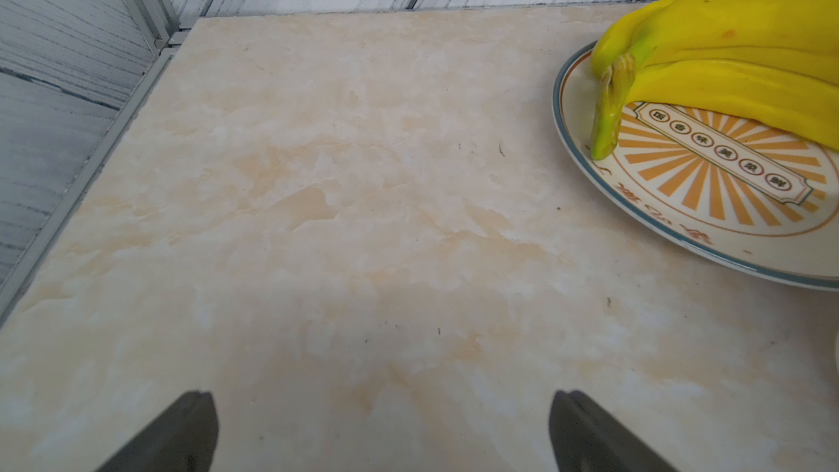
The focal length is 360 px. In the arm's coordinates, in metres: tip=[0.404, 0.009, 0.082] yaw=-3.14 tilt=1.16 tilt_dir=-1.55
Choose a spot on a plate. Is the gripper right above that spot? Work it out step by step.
Plate: at (683, 209)
Where the gripper would land: (376, 439)
Error right in the image ≈ 0.170 m
Error up in the image ≈ 0.098 m
Image right, in the arm's axes = (cos(yaw), sin(yaw)) = (cos(-3.14), sin(-3.14)) = (-1.000, -0.002)
Image up, in the arm's axes = (-sin(yaw), cos(yaw)) = (0.002, -1.000)
Move = error right · image right + error up · image up = 0.170 · (-1.000, -0.002) + 0.098 · (0.002, -1.000) = (-0.170, -0.098) m
New position = tip + move = (0.404, 0.009) + (-0.170, -0.098) = (0.234, -0.089) m
Length of the move = √((-0.170)² + (-0.098)²) = 0.196 m
Lined up (within 0.02 m)? 0.196 ≥ 0.02, so no
